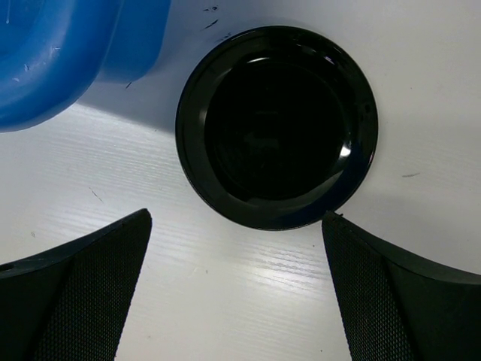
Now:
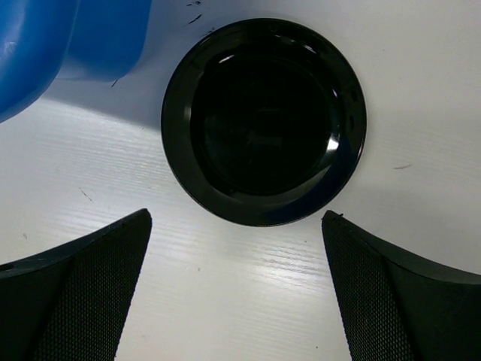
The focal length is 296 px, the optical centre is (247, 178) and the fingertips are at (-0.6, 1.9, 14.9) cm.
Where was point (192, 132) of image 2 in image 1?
[206, 136]
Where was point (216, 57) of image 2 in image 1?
[233, 62]
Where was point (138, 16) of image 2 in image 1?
[157, 20]
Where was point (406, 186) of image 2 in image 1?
[414, 193]
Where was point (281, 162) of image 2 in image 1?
[293, 167]
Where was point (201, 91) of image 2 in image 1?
[216, 95]
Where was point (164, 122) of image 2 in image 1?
[178, 126]
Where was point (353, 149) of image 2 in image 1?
[365, 156]
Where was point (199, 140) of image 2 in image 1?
[213, 143]
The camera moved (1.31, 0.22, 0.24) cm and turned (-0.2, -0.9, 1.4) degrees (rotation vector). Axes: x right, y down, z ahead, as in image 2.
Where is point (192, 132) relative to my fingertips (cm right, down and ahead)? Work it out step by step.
Same point in image 1: (206, 136)
Lens distortion: small
With the camera's turn undone = (206, 136) rotated by (0.2, 0.9, -1.4) degrees = (210, 136)
Disparity in x = 210 - 192 = 18 px
Pixels from centre = 210 - 247 = -37 px
Depth = (focal length × move right - pixels from centre × move ahead) / disparity = (296 × 1.31 - (-37) × 0.24) / 18 = (387.76 - (-8.88)) / 18 = 396.64 / 18 = 22.0 cm
Right of the camera = (x - centre x) × depth / focal length = (192 - 247) × 22.0 / 296 = -4.1 cm
Down from the camera = (y - centre y) × depth / focal length = (132 - 178) × 22.0 / 296 = -3.4 cm
Offset = (right, down, depth) - fingertips = (-4.1, -3.4, 22.0) - (-0.6, 1.9, 14.9) = (-3.5, -5.3, 7.1) cm
Between the fingers? no
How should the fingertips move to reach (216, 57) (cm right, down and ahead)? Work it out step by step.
Same point in image 1: (233, 62)
Lens distortion: small
With the camera's turn undone = (233, 62) rotated by (0.2, 0.9, -1.4) degrees = (235, 61)
Disparity in x = 235 - 216 = 19 px
Pixels from centre = 235 - 247 = -12 px
Depth = (focal length × move right - pixels from centre × move ahead) / disparity = (296 × 1.31 - (-12) × 0.24) / 19 = (387.76 - (-2.88)) / 19 = 390.64 / 19 = 20.6 cm
Right of the camera = (x - centre x) × depth / focal length = (216 - 247) × 20.6 / 296 = -2.2 cm
Down from the camera = (y - centre y) × depth / focal length = (57 - 178) × 20.6 / 296 = -8.4 cm
Offset = (right, down, depth) - fingertips = (-2.2, -8.4, 20.6) - (-0.6, 1.9, 14.9) = (-1.6, -10.3, 5.7) cm
Between the fingers? no
